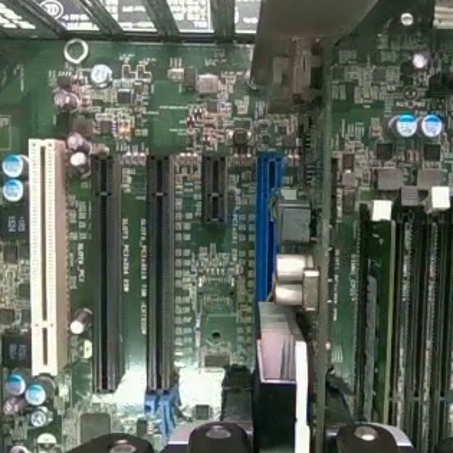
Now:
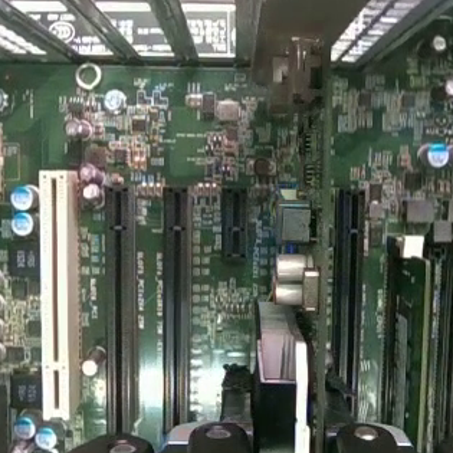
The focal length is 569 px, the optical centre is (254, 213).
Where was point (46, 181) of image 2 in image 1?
[36, 149]
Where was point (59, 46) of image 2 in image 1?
[48, 21]
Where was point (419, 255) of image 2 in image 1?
[387, 217]
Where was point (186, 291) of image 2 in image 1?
[168, 254]
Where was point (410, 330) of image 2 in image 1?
[379, 288]
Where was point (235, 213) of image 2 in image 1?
[214, 180]
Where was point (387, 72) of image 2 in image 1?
[359, 48]
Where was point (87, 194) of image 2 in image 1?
[74, 162]
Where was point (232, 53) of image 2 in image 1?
[211, 30]
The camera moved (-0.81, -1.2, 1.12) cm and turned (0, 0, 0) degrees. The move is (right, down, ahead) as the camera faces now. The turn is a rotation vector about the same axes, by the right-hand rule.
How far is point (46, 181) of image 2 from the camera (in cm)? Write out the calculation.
In image 1: (36, 149)
Lens distortion: small
Without the rotation = (36, 149) rotated by (0, 0, 0) degrees = (36, 149)
Parallax in y = 149 − 181 = -32 px
Pixels from centre = 149 − 213 = -64 px
Depth = (focal length × move down − pixels from centre × move ahead) / parallax = (569 × (-1.2) − (-64) × 1.12) / (-32) = (-682.8 − (-71.68)) / (-32) = -611.12 / (-32) = 19.1 cm
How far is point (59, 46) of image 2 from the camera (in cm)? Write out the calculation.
In image 1: (48, 21)
Lens distortion: small
Without the rotation = (48, 21) rotated by (0, 0, 0) degrees = (48, 21)
Parallax in y = 21 − 46 = -25 px
Pixels from centre = 21 − 213 = -192 px
Depth = (focal length × move down − pixels from centre × move ahead) / parallax = (569 × (-1.2) − (-192) × 1.12) / (-25) = (-682.8 − (-215.04)) / (-25) = -467.76 / (-25) = 18.7 cm
